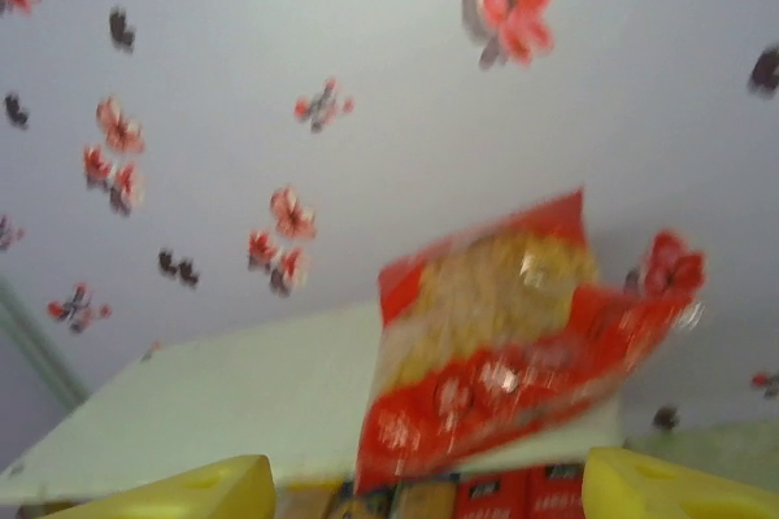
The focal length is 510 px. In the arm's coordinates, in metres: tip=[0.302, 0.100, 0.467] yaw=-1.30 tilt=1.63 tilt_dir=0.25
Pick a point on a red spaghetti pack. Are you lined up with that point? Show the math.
Red spaghetti pack: pixel (506, 340)
Spot straight below the gripper: below the image
Gap right in the image ≈ 0.020 m
Gap up in the image ≈ 0.152 m
Image right, in the arm's axes = (cos(yaw), sin(yaw)) = (cos(-1.30), sin(-1.30)) = (0.267, -0.964)
Image up, in the arm's axes = (-sin(yaw), cos(yaw)) = (0.964, 0.267)
Move = gap right × image right + gap up × image up = 0.020 × (0.267, -0.964) + 0.152 × (0.964, 0.267) = (0.152, 0.021) m
Goal = tip + move = (0.302, 0.100) + (0.152, 0.021) = (0.454, 0.121) m
Distance to move = √(0.152² + 0.021²) = 0.153 m
Lined up (within 0.02 m)? 0.153 ≥ 0.02, so no
